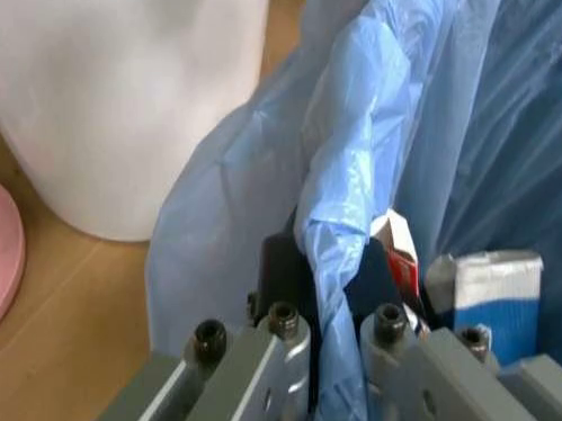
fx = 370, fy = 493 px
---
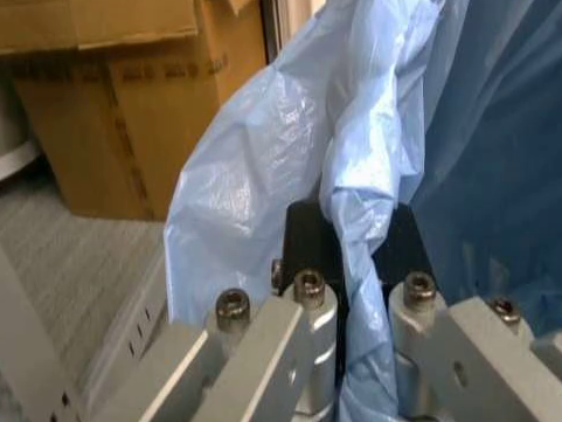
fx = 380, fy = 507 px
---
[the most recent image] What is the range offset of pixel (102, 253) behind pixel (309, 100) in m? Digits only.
0.759
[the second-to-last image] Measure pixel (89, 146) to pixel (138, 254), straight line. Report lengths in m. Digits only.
0.154
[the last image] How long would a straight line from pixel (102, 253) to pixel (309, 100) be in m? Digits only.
0.874
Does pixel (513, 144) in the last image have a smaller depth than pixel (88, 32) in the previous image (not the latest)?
Yes.
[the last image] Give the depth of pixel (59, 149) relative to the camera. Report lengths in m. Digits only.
0.916
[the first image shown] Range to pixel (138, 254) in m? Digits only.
0.487
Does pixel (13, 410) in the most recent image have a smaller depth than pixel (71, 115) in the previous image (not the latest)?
No.
